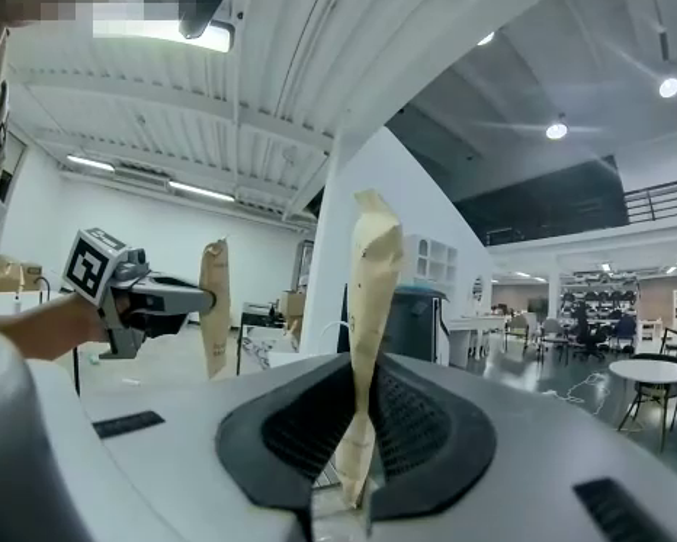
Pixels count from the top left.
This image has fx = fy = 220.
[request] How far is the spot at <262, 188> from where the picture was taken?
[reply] Roughly 3.52 meters
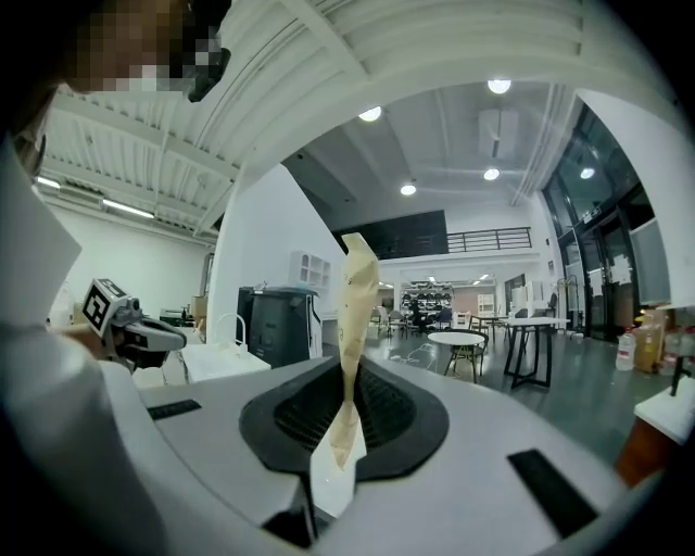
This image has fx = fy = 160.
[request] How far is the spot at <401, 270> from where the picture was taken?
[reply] Roughly 6.63 meters
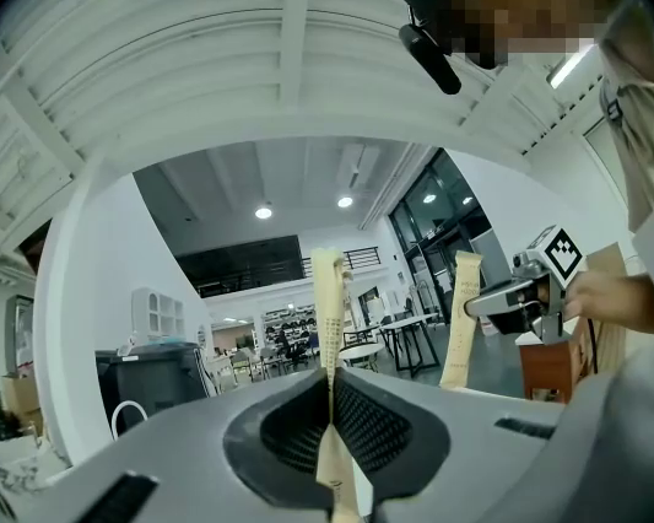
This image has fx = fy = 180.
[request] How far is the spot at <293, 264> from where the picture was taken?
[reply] Roughly 7.56 meters
